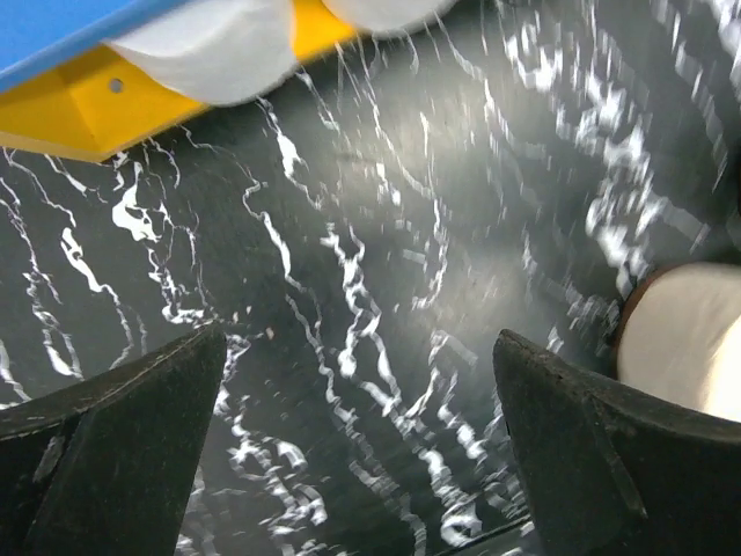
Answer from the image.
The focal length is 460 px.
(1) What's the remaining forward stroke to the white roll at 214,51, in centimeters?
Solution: 13.8cm
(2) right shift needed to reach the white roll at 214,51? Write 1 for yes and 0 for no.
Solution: 0
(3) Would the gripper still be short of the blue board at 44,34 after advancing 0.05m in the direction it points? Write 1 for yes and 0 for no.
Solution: 1
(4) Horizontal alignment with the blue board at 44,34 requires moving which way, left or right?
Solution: left
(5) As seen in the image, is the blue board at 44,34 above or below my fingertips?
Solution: above
